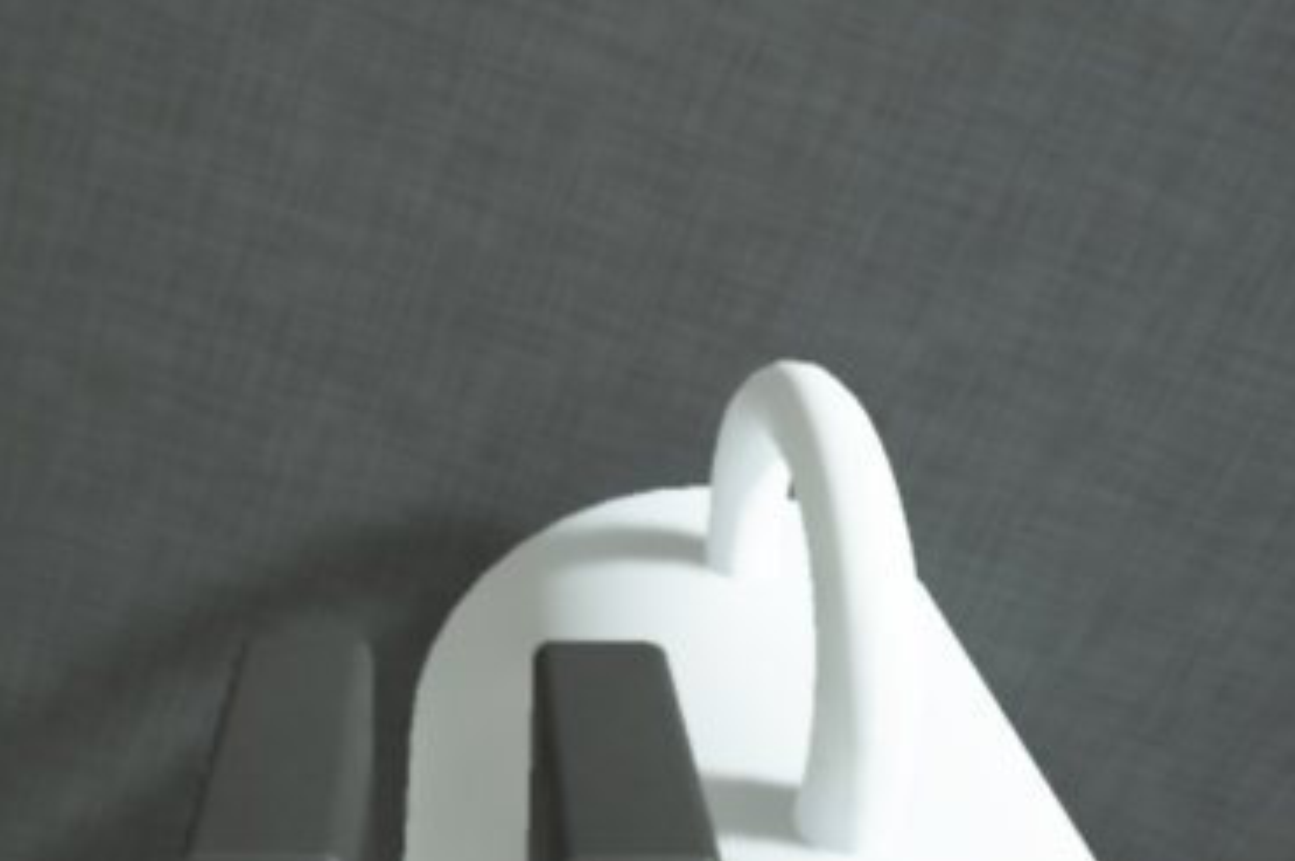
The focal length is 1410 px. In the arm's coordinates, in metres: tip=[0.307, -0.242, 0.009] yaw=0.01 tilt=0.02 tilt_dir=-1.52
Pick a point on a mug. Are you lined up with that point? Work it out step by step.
Mug: at (789, 855)
Spot straight below the gripper: (455, 307)
Gap right in the picture ~ 0.033 m
Gap up in the picture ~ -0.029 m
Picture right, in the arm's axes = (cos(yaw), sin(yaw)) = (cos(0.01), sin(0.01)) = (1.000, 0.010)
Picture up, in the arm's axes = (-sin(yaw), cos(yaw)) = (-0.010, 1.000)
Move = gap right * picture right + gap up * picture up = 0.033 * (1.000, 0.010) + (-0.029) * (-0.010, 1.000) = (0.033, -0.029) m
New position = tip + move = (0.307, -0.242) + (0.033, -0.029) = (0.340, -0.271) m
Length of the move = sqrt(0.033**2 + (-0.029)**2) = 0.044 m
Lined up (within 0.02 m)? 0.044 >= 0.02, so no
